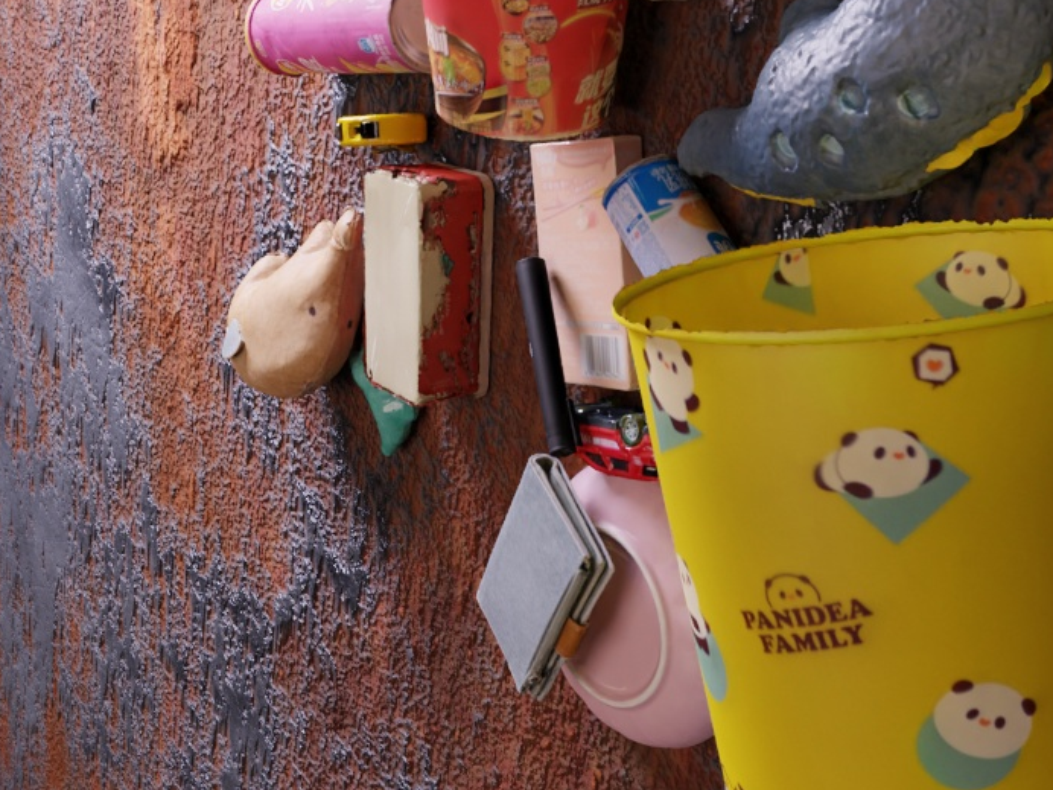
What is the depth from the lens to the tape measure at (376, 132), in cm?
102.7
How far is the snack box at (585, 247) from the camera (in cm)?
88.8
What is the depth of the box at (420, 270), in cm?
100.9
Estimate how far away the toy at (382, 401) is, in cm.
111.2
